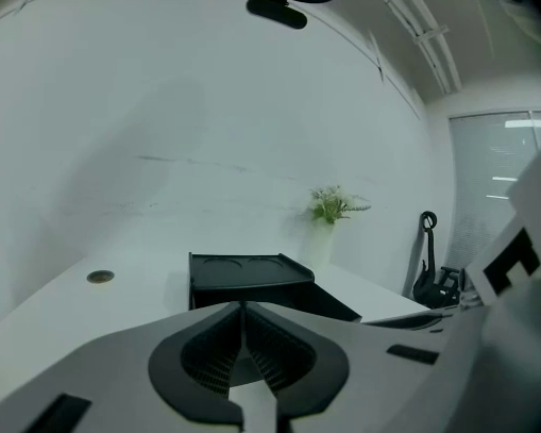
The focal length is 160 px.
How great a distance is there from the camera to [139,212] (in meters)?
0.342

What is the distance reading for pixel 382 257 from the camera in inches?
38.24

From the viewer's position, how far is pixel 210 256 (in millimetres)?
324

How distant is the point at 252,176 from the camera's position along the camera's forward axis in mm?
490

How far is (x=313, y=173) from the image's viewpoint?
1.983 feet

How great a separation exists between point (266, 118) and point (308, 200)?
1.059 ft

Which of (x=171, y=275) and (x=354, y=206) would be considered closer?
(x=171, y=275)

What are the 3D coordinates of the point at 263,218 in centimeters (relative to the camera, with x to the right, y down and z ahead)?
(-2.4, 0.7, 52.0)

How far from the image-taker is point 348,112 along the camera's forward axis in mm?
693

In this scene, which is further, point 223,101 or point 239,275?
point 223,101

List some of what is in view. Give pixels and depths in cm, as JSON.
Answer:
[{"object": "box", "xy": [249, 270], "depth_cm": 29.9}]

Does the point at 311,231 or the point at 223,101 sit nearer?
the point at 223,101

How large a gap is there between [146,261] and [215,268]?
25.6 centimetres

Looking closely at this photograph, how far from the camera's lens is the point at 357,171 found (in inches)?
29.18

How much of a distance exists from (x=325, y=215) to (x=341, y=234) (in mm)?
256

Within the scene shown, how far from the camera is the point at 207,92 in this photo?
39.7 centimetres

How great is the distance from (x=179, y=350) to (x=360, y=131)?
0.989 metres

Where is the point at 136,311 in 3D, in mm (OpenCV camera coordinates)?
(-226, 164, 190)
